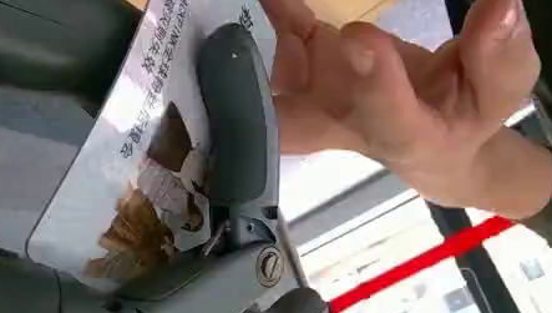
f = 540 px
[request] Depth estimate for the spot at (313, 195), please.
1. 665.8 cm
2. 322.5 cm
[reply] 2.
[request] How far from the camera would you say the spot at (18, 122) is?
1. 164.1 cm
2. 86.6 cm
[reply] 1.
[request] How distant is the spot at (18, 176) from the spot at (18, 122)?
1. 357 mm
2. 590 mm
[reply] 1.
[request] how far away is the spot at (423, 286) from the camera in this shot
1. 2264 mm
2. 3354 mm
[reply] 2.
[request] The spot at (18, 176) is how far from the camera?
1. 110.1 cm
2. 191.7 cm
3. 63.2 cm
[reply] 2.
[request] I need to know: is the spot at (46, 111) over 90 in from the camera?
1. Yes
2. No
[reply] 2.
